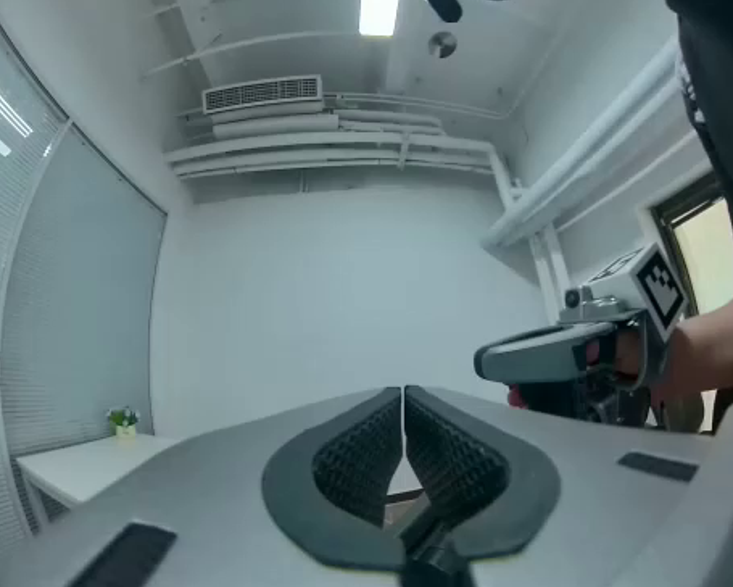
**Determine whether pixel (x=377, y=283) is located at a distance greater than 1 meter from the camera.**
Yep.

